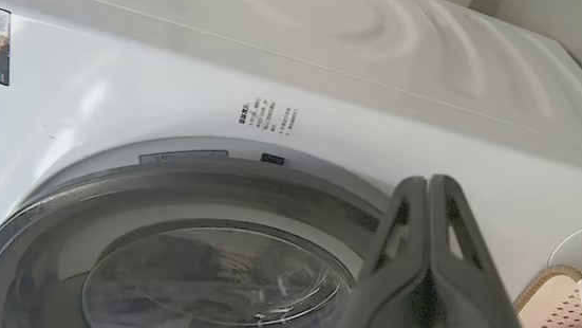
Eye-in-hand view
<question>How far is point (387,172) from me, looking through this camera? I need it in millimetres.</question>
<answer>514 millimetres.</answer>
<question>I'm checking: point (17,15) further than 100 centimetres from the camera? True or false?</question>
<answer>False.</answer>
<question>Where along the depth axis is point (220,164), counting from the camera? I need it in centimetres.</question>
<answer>47.8 centimetres.</answer>
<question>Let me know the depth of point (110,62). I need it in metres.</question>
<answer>0.477 metres.</answer>
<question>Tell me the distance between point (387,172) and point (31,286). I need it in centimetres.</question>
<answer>36.8 centimetres.</answer>
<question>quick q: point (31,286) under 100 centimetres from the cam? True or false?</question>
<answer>True.</answer>
